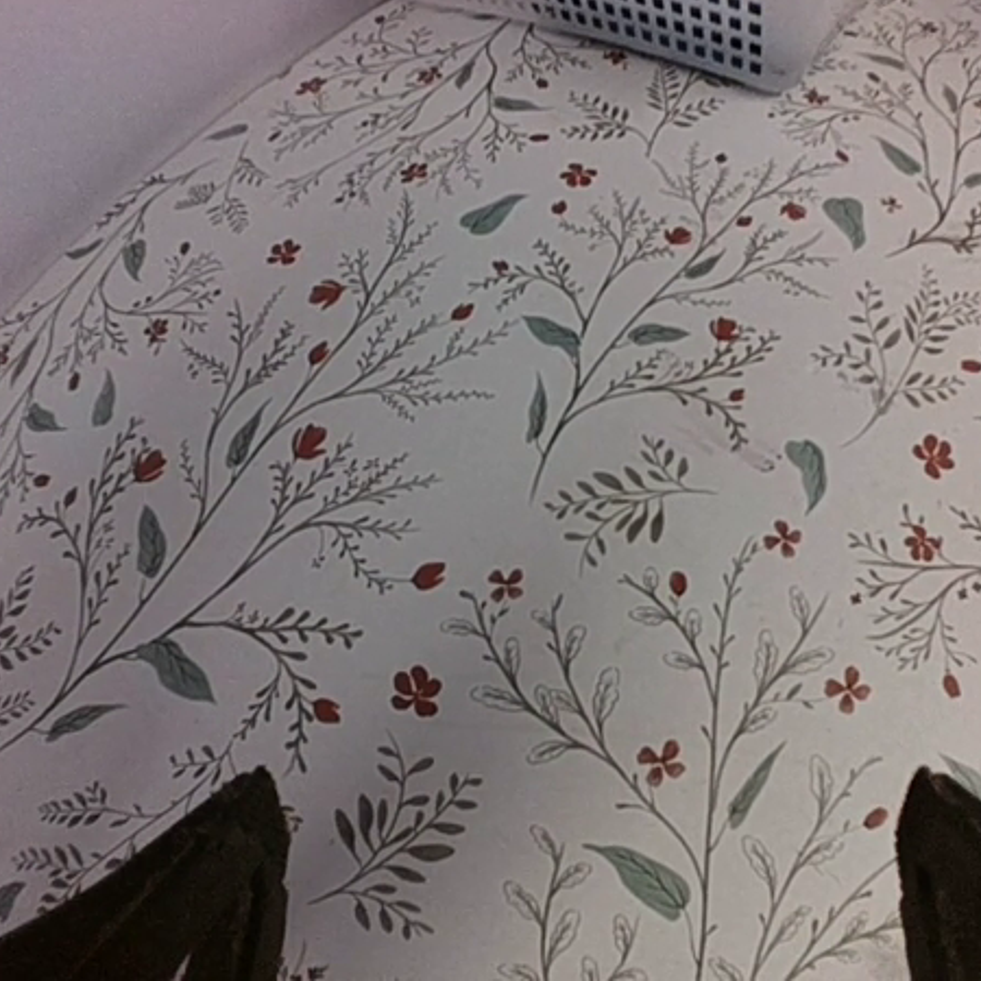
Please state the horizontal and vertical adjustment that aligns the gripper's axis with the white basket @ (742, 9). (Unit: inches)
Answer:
right 2.7 / up 5.6
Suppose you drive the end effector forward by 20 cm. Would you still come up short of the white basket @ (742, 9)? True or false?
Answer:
True
